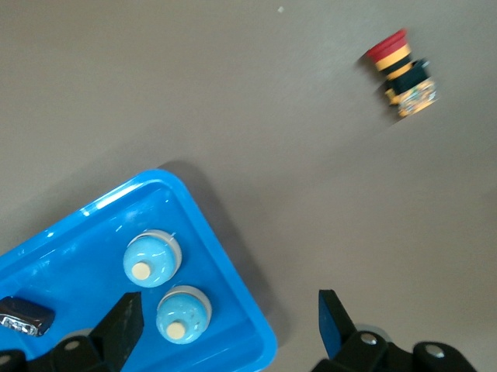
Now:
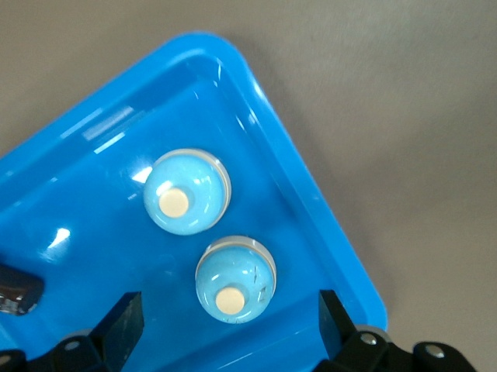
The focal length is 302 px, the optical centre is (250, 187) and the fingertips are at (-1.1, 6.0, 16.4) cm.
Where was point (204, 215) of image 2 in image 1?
[162, 274]
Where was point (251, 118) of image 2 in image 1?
[190, 219]
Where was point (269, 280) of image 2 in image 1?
[203, 316]
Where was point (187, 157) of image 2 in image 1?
[150, 240]
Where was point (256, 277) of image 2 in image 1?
[193, 315]
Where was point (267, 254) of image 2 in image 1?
[204, 298]
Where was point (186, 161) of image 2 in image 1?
[150, 242]
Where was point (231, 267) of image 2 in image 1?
[178, 308]
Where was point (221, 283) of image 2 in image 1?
[171, 318]
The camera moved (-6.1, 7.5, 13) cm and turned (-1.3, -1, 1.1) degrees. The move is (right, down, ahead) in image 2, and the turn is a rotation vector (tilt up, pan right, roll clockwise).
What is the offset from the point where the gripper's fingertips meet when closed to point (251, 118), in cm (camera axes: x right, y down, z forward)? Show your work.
Same point in image 1: (190, 219)
Lens distortion: small
Without the rotation = (190, 219) rotated by (1.3, 1, -1.1) degrees = (196, 213)
Disparity in y = 213 − 118 = 95 px
Pixels from centre = 213 − 187 = 26 px
Depth = (focal length × move down − pixels from centre × move ahead) ÷ disparity = (302 × 7.5 − 26 × 13) ÷ 95 = (2265 − 338) ÷ 95 = 1927 ÷ 95 = 20.3 cm
Right of the camera = (x − centre x) × depth ÷ focal length = (251 − 250) × 20.3 ÷ 302 = 0.1 cm
Down from the camera = (y − centre y) × depth ÷ focal length = (118 − 187) × 20.3 ÷ 302 = -4.6 cm
Offset = (right, down, depth) − fingertips = (0.1, -4.6, 20.3) − (-1.1, 6.0, 16.4) = (1.2, -10.6, 3.9) cm
If I closed now, would that point be between the fingertips? no
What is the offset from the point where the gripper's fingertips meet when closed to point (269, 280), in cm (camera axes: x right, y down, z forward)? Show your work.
Same point in image 1: (203, 316)
Lens distortion: small
Without the rotation = (203, 316) rotated by (1.3, 1, -1.1) degrees = (211, 308)
Disparity in x = 211 − 269 = -58 px
Pixels from centre = 211 − 250 = -39 px
Depth = (focal length × move right − pixels from centre × move ahead) ÷ disparity = (302 × (-6.1) − (-39) × 13) ÷ (-58) = (-1842.2 − (-507)) ÷ (-58) = -1335.2 ÷ (-58) = 23.0 cm
Right of the camera = (x − centre x) × depth ÷ focal length = (269 − 250) × 23.0 ÷ 302 = 1.4 cm
Down from the camera = (y − centre y) × depth ÷ focal length = (280 − 187) × 23.0 ÷ 302 = 7.1 cm
Offset = (right, down, depth) − fingertips = (1.4, 7.1, 23.0) − (-1.1, 6.0, 16.4) = (2.5, 1.1, 6.6) cm
If I closed now, would that point be between the fingertips? no
